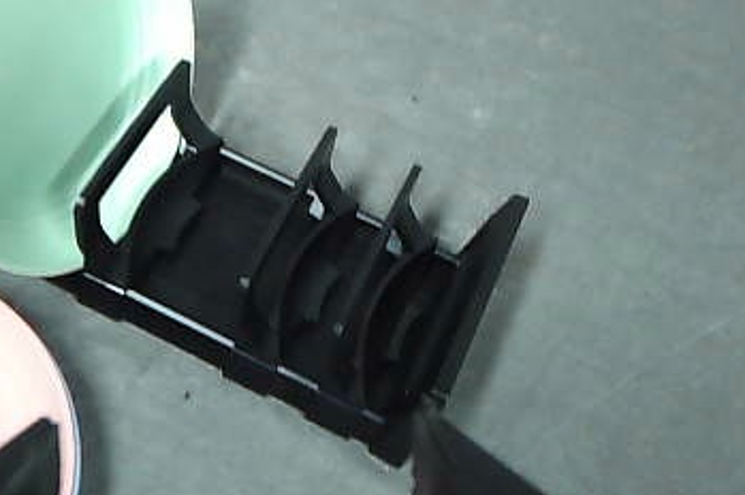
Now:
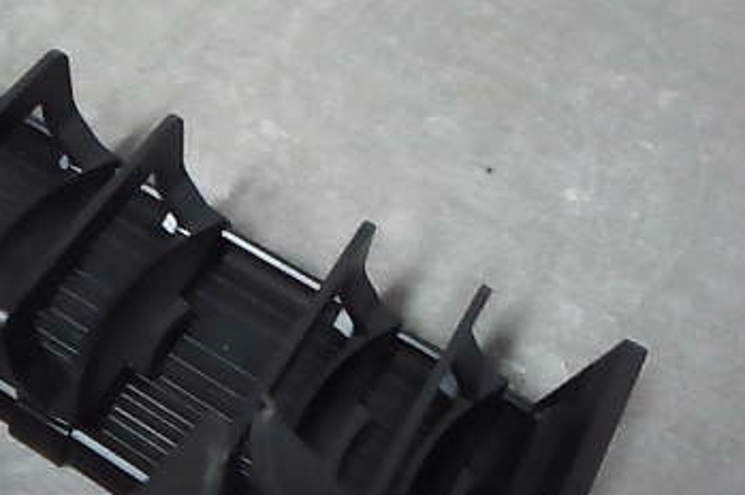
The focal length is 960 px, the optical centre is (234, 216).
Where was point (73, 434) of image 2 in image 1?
[128, 293]
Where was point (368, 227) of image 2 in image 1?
[331, 131]
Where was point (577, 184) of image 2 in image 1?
[481, 106]
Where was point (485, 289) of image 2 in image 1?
[416, 168]
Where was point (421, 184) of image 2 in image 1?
[364, 111]
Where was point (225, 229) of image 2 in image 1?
[221, 147]
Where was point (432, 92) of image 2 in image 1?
[367, 43]
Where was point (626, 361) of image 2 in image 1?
[515, 209]
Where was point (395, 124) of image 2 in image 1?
[341, 69]
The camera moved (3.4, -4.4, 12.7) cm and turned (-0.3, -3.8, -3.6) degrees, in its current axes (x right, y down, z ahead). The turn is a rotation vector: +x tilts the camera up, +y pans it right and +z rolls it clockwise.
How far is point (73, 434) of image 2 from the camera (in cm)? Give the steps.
Same point in image 1: (128, 293)
Lens distortion: small
Without the rotation = (128, 293) rotated by (0.3, 3.8, 3.6) degrees = (188, 283)
Disparity in y = 283 - 434 = -151 px
Pixels from centre = 283 - 216 = 67 px
Depth = (focal length * move down - pixels from centre * move ahead) / disparity = (960 * (-4.4) - 67 * 12.7) / (-151) = (-4224 - 850.9) / (-151) = -5074.9 / (-151) = 33.6 cm
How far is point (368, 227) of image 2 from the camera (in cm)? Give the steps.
Same point in image 1: (331, 131)
Lens distortion: small
Without the rotation = (331, 131) rotated by (0.3, 3.8, 3.6) degrees = (401, 133)
Disparity in y = 133 - 227 = -94 px
Pixels from centre = 133 - 216 = -83 px
Depth = (focal length * move down - pixels from centre * move ahead) / disparity = (960 * (-4.4) - (-83) * 12.7) / (-94) = (-4224 - (-1054.1)) / (-94) = -3169.9 / (-94) = 33.7 cm
